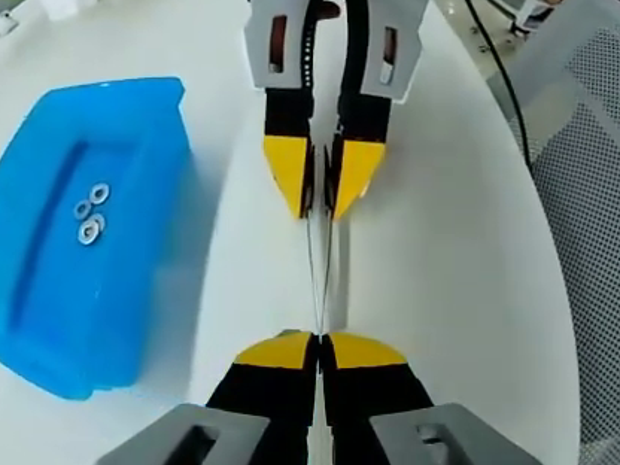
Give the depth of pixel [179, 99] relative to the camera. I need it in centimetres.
15.2 centimetres
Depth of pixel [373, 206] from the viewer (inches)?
7.0 inches
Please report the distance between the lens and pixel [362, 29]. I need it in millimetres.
117 millimetres
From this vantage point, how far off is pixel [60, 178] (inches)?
6.8 inches
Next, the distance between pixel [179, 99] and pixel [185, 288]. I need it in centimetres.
10.2 centimetres
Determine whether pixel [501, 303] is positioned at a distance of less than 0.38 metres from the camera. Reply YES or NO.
YES
